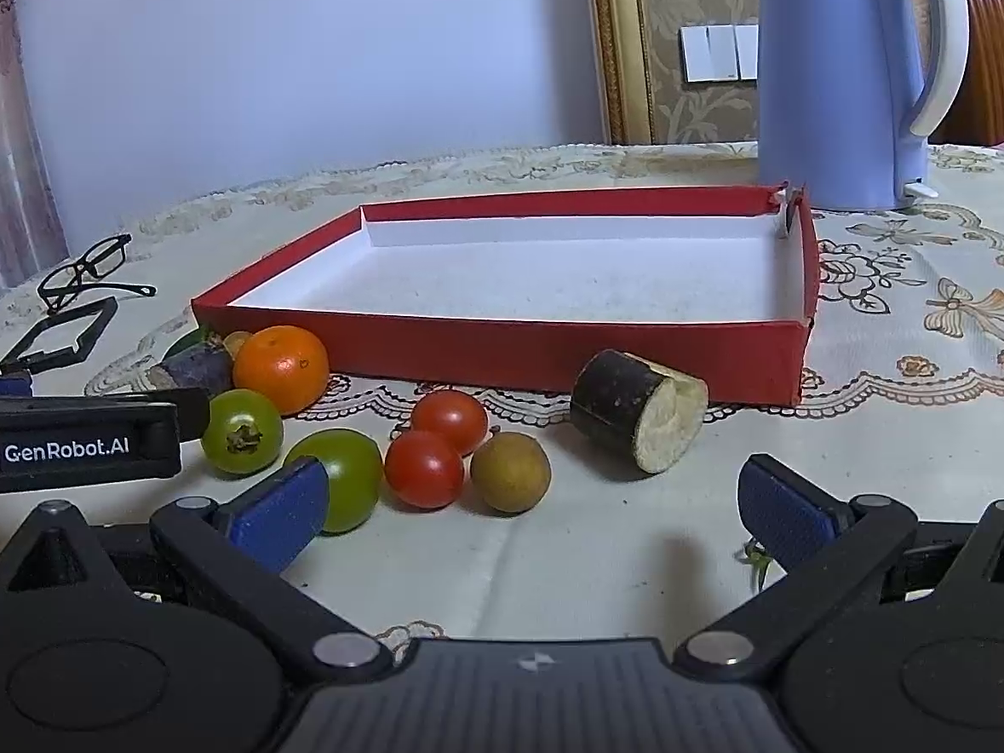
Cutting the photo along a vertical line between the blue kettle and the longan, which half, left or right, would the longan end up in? left
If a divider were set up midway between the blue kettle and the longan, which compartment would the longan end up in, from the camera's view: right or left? left
